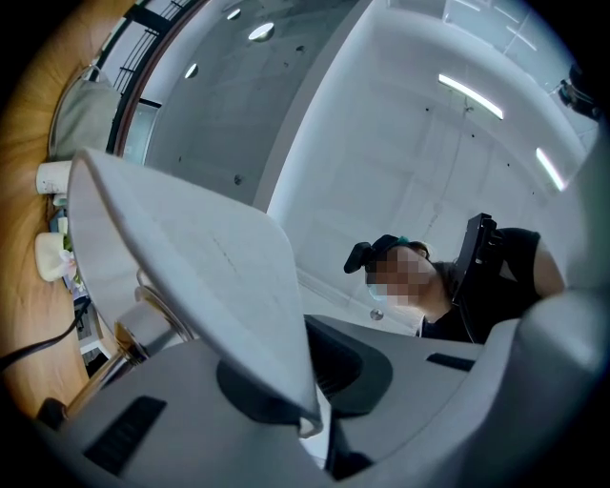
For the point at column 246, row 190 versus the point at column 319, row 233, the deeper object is the point at column 319, row 233.
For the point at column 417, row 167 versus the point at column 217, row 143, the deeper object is the point at column 217, row 143.
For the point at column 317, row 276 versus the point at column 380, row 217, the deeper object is the point at column 317, row 276.
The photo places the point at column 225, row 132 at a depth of 2.06m.
